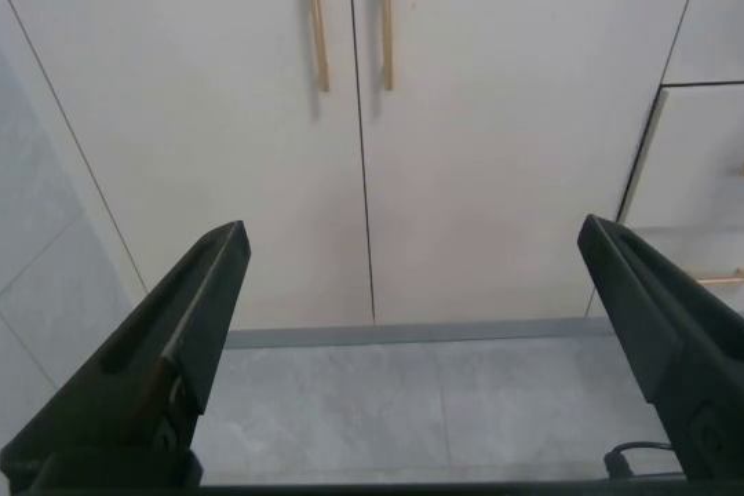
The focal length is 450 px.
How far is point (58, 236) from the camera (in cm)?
59.9
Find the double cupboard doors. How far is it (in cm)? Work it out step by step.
Position in the image: (357, 166)
Endpoints: (88, 164), (631, 164)
Span in pixels = 631 − 88 = 543 px
Physical span ≈ 76.7 cm
Distance from the camera = focal length × physical span / span in pixels = 450 × 76.7 / 543 = 63.6 cm
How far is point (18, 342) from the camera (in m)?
0.529
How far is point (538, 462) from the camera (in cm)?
76.2
